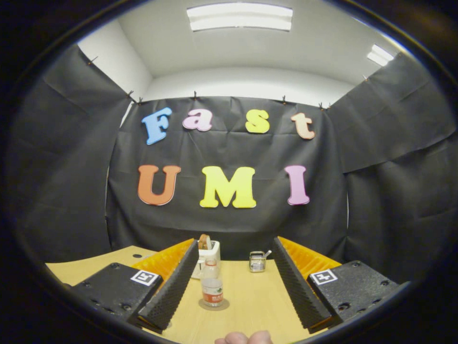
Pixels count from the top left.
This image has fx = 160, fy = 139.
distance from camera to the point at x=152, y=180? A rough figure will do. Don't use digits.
one hundred centimetres

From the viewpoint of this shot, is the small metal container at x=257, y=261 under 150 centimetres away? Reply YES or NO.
YES

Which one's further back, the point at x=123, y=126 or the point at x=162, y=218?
the point at x=123, y=126

